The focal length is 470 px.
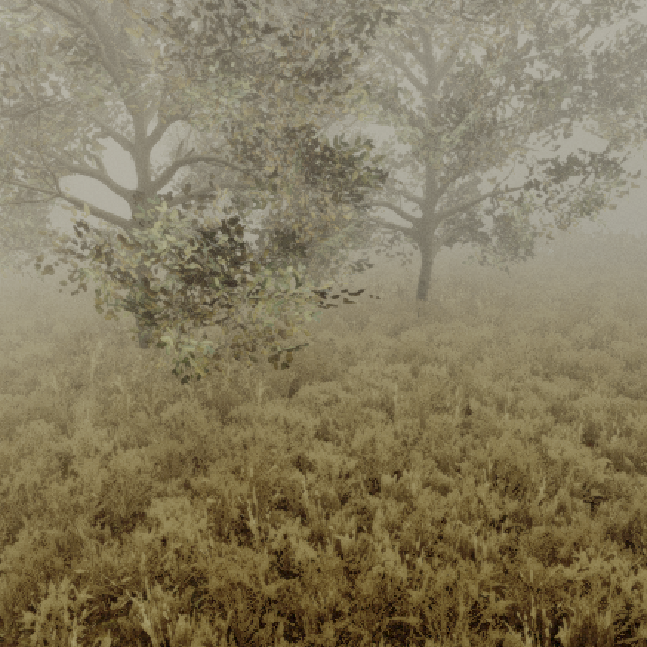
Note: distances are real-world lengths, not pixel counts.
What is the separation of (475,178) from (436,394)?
35.7ft

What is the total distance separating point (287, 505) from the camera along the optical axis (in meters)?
5.10

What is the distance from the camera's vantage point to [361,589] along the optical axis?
3.54 metres

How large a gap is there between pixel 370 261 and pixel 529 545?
2227cm

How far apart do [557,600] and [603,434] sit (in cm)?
333

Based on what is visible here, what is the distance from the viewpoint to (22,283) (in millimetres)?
16588

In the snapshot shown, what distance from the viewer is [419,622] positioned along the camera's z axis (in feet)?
12.3

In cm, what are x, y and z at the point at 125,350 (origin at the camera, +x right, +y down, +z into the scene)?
(-400, 53, 952)

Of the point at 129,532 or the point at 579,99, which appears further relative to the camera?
the point at 579,99

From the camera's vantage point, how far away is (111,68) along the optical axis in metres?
7.69

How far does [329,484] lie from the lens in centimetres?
520

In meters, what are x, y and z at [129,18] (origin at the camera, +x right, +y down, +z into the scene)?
(-3.47, -5.46, 8.23)

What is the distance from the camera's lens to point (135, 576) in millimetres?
4075

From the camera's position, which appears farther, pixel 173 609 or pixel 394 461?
pixel 394 461

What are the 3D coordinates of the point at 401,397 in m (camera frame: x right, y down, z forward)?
(1.18, 1.10, 7.18)

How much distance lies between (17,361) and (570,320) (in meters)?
12.2

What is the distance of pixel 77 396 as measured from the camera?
7.84 meters

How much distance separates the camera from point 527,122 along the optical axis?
11965mm

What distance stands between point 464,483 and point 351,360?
4.36m

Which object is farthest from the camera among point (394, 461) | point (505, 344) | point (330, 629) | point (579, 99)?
point (579, 99)

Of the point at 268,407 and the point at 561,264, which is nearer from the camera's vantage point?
the point at 268,407

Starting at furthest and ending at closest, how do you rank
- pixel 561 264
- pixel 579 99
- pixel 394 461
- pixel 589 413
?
pixel 561 264 → pixel 579 99 → pixel 589 413 → pixel 394 461

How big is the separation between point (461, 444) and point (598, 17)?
8887 mm
